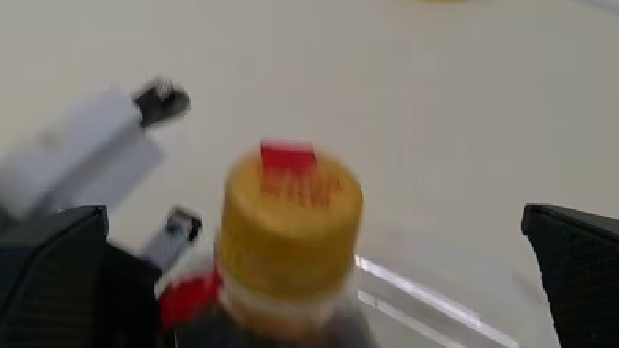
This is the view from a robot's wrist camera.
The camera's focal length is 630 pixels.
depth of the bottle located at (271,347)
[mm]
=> About 144 millimetres.
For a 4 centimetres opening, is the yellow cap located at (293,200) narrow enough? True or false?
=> True.
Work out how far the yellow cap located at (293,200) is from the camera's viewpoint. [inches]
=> About 4.9 inches.
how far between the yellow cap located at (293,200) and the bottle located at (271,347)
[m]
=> About 0.040 metres.
